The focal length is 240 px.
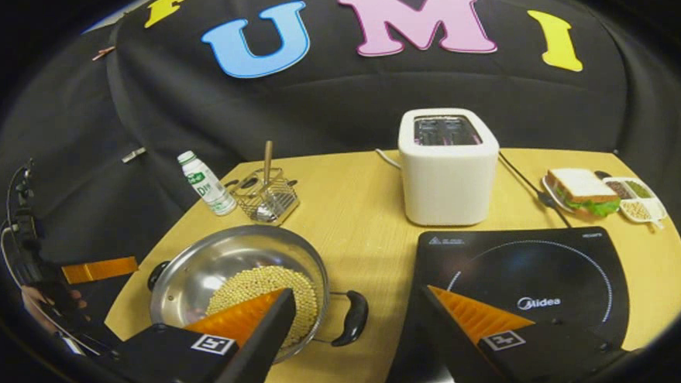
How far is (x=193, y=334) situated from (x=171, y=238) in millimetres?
657

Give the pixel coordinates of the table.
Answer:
(367, 227)

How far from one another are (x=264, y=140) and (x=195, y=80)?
426mm

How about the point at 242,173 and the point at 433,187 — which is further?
the point at 242,173

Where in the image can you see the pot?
[240, 282]

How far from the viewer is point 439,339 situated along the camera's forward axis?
8.9 centimetres

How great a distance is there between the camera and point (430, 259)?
240mm

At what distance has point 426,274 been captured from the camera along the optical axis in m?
0.225

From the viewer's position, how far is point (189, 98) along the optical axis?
0.672 meters

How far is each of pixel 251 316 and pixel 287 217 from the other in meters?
0.357

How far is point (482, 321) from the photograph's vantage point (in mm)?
77

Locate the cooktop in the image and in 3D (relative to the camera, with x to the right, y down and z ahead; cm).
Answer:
(538, 274), at (21.5, 9.4, 16.3)

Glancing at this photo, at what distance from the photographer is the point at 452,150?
0.785 ft

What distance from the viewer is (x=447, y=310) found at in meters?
0.097

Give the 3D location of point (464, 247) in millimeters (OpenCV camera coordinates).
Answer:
(143, 71, 236)

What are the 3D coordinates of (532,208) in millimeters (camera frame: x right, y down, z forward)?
(329, 21, 296)

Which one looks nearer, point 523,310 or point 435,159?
point 523,310

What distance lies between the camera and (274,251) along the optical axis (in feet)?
1.068

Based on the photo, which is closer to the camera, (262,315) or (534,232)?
(262,315)

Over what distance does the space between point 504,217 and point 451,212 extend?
0.378ft
